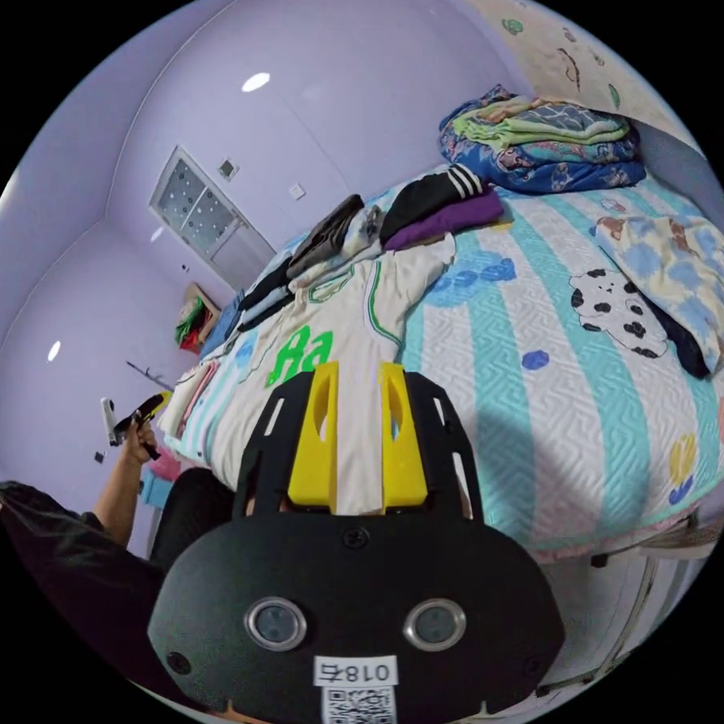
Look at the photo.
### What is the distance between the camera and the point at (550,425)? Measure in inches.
~7.4 inches

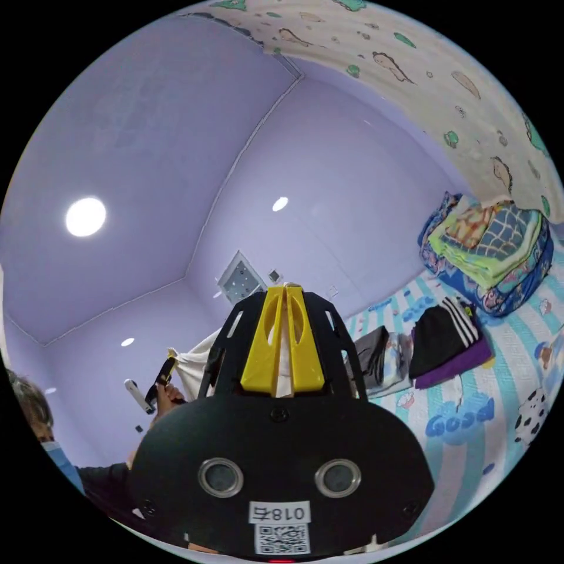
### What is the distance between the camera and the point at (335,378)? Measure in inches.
~2.4 inches

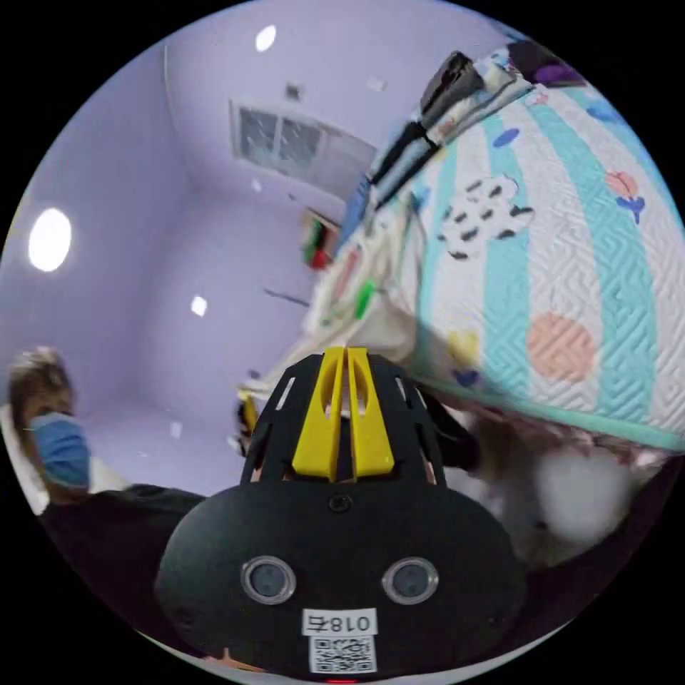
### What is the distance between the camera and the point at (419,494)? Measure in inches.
~1.8 inches

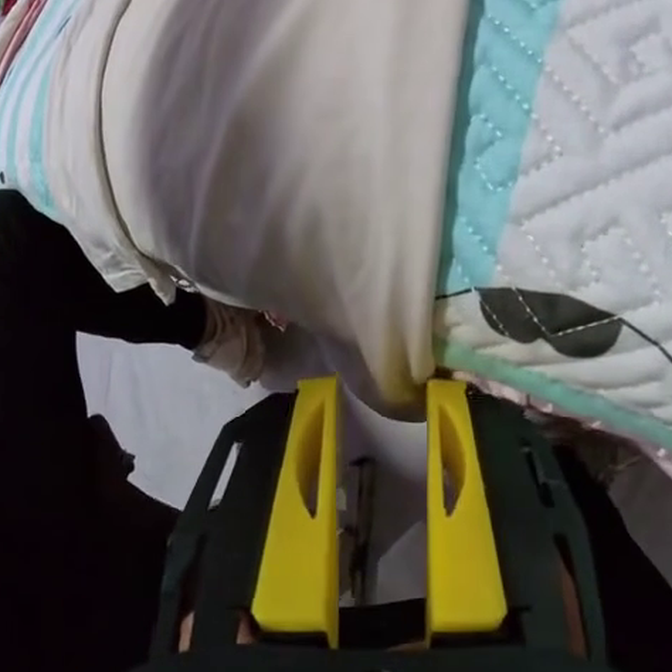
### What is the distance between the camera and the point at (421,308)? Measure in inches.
~5.1 inches

